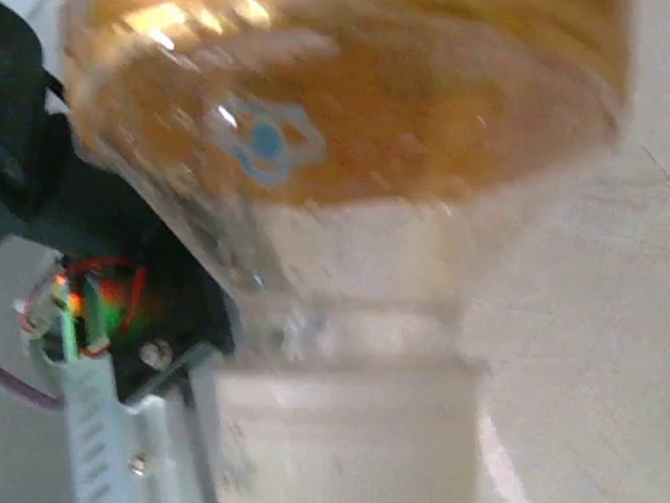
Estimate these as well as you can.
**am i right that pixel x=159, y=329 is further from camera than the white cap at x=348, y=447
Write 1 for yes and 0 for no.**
1

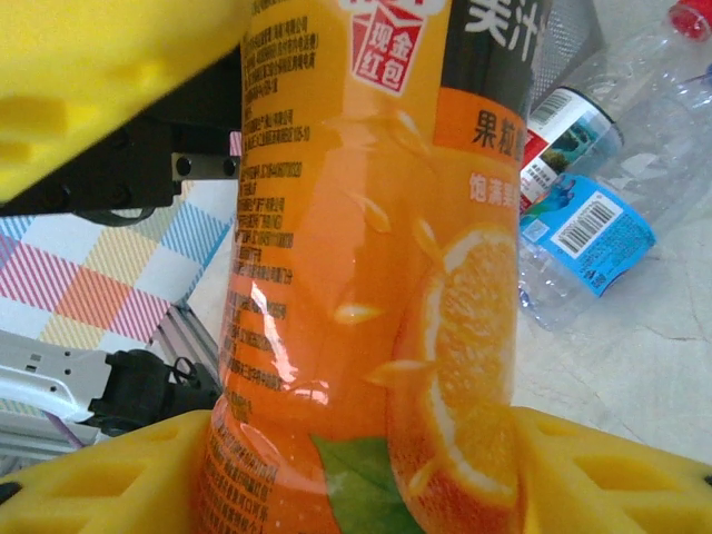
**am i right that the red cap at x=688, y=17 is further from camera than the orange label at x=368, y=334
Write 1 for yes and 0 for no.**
1

